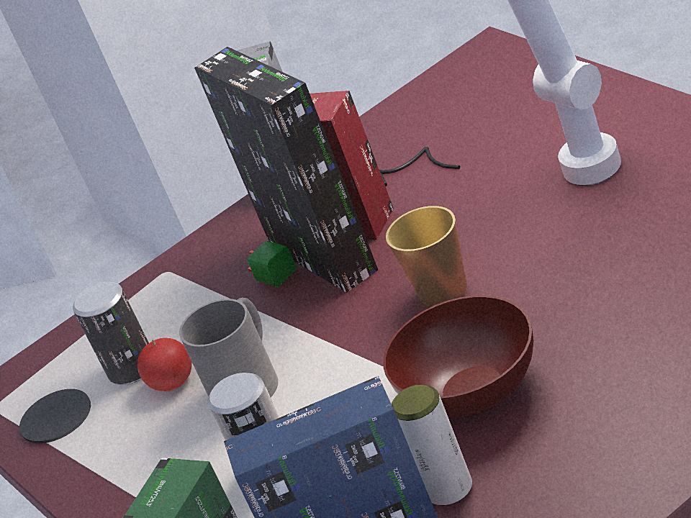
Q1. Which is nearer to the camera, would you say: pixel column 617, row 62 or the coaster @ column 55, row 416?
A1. the coaster @ column 55, row 416

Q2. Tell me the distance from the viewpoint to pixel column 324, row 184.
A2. 7.3 ft

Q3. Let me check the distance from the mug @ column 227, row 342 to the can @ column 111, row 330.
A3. 0.6 ft

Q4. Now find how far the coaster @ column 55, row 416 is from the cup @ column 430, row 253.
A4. 1.7 ft

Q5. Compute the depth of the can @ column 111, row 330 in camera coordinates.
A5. 7.4 ft

